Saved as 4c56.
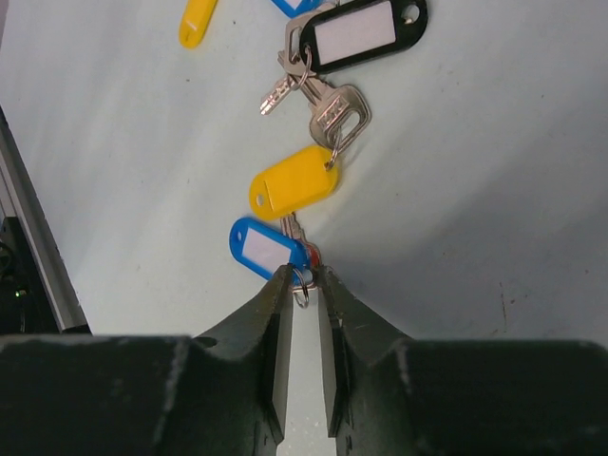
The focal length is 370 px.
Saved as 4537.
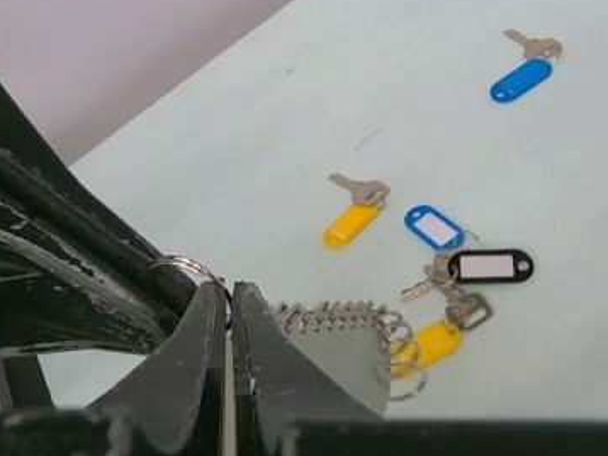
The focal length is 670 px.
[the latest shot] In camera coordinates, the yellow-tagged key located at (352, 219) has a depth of 0.476 m.
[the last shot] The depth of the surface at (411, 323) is 0.412 m.
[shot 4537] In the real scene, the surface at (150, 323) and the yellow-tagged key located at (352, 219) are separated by 0.333 m, point to point.
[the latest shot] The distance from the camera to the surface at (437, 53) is 0.561 m.
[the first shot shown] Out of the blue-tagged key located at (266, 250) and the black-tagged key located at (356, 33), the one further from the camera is the blue-tagged key.
